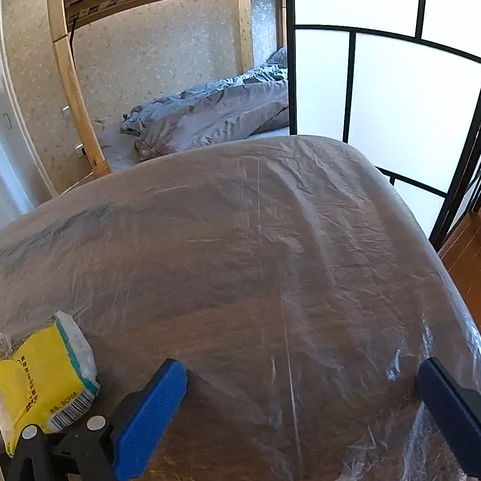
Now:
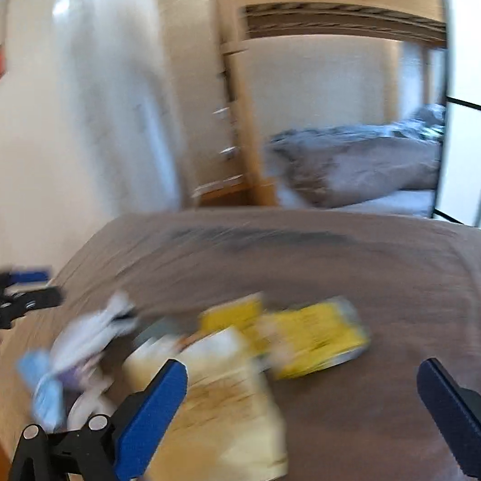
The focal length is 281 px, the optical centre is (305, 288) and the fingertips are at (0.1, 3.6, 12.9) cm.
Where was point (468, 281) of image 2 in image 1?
[286, 211]
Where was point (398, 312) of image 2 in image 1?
[164, 300]
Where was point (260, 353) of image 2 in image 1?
out of view
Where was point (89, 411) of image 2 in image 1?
out of view
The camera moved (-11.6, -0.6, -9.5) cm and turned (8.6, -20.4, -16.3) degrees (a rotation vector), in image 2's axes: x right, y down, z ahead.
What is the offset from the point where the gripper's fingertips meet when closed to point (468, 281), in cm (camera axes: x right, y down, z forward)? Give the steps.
Match in image 1: (286, 211)
Lens distortion: too large to triangulate
Depth by eye ≈ 26.5 cm
Right of the camera ≈ 17.5 cm
Down from the camera ≈ -0.9 cm
Offset = (right, down, depth) - fingertips = (17.5, -0.9, 26.5) - (0.1, 3.6, 12.9) = (17.4, -4.5, 13.6) cm
If I closed now, would that point be between the fingertips? no
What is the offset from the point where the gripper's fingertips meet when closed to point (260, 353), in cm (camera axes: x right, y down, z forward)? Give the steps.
Match in image 1: out of view, so can't triangulate
Depth by eye ≈ 20.5 cm
Right of the camera = (x - centre x) * depth / focal length = (260 - 305) * 20.5 / 281 = -3.3 cm
Down from the camera = (y - centre y) * depth / focal length = (353 - 288) * 20.5 / 281 = 4.7 cm
Offset = (right, down, depth) - fingertips = (-3.3, 4.7, 20.5) - (0.1, 3.6, 12.9) = (-3.4, 1.1, 7.6) cm
If I closed now, would that point be between the fingertips? no
